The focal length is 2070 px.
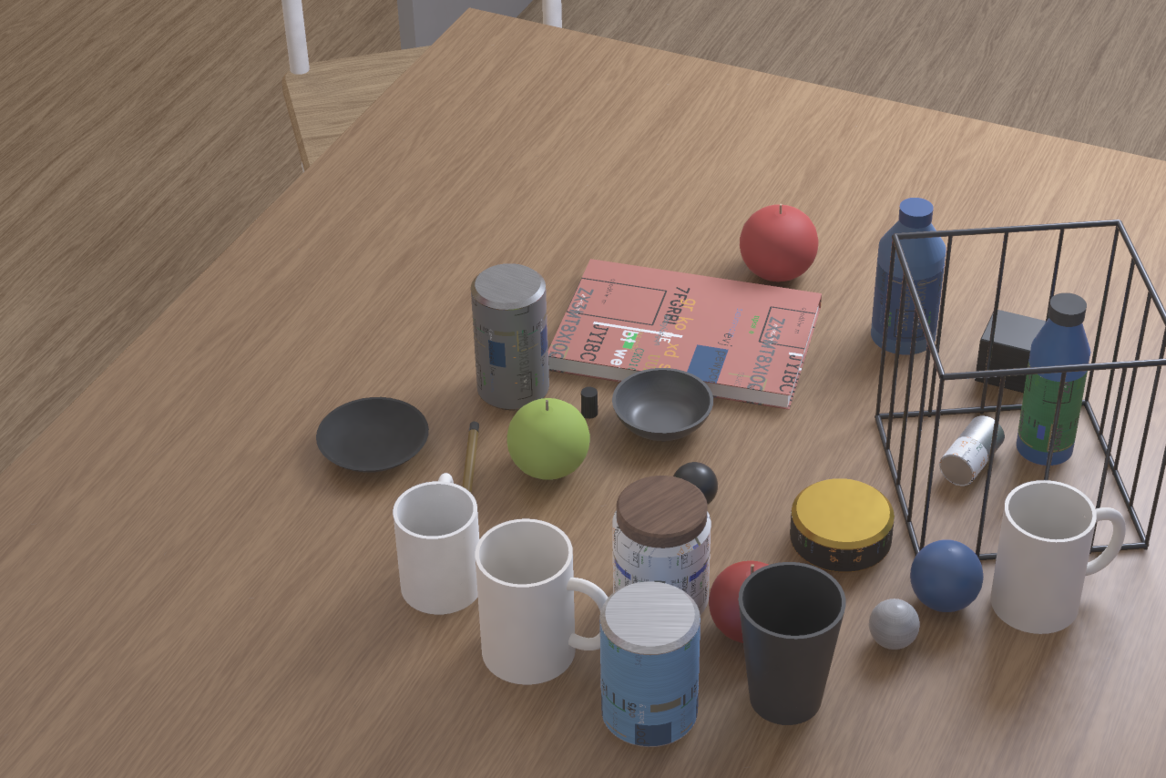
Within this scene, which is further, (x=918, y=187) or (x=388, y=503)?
(x=918, y=187)

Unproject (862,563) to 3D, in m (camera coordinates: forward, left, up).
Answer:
(1.700, -0.229, -0.143)

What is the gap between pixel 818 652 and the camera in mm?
1526

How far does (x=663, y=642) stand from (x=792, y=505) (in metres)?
0.267

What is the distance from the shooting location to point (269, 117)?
12.408 feet

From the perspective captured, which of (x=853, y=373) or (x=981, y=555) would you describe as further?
(x=853, y=373)

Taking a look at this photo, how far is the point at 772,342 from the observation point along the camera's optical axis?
1.917m

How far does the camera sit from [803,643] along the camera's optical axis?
1511 mm

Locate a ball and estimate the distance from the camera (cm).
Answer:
(946, 576), 163.5 cm

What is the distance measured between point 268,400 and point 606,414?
31.0 centimetres

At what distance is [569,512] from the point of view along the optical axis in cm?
177.1

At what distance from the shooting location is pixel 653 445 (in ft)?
6.024

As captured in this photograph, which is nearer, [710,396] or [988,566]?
[988,566]

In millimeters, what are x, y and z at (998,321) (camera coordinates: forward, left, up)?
(1884, -378, 62)

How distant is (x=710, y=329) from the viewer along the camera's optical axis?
1.934 metres

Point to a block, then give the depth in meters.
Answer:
(1008, 347), 1.857 meters

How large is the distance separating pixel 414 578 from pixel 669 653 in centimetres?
25.7

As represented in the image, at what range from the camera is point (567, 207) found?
212.2 centimetres

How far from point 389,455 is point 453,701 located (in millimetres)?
293
